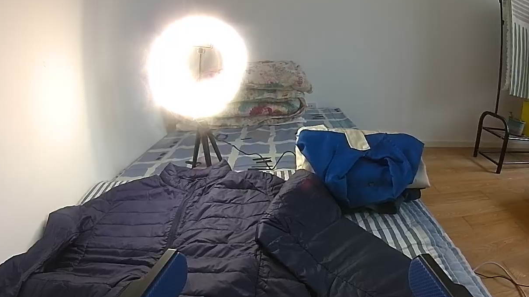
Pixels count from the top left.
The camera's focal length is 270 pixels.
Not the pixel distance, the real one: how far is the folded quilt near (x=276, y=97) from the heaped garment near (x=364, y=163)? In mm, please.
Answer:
825 mm
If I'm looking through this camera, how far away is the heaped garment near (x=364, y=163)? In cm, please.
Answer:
60.4 cm
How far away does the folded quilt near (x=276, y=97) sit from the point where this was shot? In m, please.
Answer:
1.311 m
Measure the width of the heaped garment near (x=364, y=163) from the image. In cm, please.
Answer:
25.4 cm
